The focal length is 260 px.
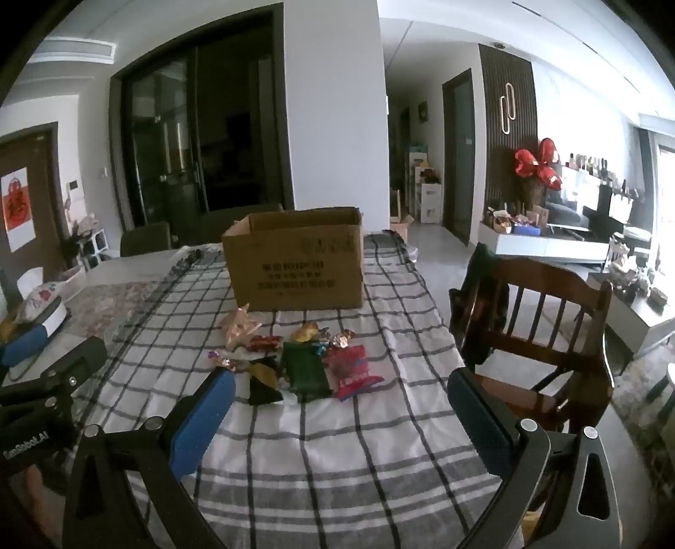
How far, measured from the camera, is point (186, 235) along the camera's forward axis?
1.77 metres

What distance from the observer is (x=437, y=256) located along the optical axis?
8.163ft

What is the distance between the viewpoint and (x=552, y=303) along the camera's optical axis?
5.331 ft

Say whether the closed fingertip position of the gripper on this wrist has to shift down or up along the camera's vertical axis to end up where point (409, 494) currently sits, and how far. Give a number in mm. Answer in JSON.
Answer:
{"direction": "down", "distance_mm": 150}

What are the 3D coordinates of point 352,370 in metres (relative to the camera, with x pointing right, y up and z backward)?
(0.013, -0.096, -0.303)

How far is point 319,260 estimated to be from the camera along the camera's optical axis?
40.6 cm

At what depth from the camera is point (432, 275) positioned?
7.014 feet

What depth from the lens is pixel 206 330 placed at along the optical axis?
41.5 cm

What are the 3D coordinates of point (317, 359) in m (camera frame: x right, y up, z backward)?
(-0.032, -0.091, -0.337)

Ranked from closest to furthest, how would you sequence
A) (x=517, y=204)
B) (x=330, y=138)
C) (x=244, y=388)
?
(x=244, y=388) < (x=330, y=138) < (x=517, y=204)

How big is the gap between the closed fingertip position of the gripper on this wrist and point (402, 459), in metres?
0.17

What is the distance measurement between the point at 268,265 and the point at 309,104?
52.95 inches

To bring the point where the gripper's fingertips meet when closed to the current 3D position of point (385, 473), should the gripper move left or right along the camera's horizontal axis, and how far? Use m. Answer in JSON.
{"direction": "right", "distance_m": 0.041}

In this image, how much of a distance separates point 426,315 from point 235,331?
0.31 m

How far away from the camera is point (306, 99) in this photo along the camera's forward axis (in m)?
1.23

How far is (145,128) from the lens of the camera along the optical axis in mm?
1294

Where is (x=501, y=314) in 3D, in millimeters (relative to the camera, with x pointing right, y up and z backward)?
(374, -55, -525)

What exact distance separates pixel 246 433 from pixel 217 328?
0.751 ft

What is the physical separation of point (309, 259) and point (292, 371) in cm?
18.0

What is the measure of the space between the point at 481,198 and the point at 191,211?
2636mm

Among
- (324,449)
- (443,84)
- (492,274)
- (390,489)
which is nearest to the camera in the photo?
(390,489)

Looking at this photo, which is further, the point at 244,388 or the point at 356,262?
the point at 356,262

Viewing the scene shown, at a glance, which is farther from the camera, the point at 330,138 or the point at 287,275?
the point at 330,138

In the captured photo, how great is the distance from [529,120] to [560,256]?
1.47m

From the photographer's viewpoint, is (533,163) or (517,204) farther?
(517,204)

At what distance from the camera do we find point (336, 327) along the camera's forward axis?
0.41m

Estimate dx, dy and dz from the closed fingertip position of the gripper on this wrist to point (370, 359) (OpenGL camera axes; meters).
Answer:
(0.038, -0.056, -0.217)
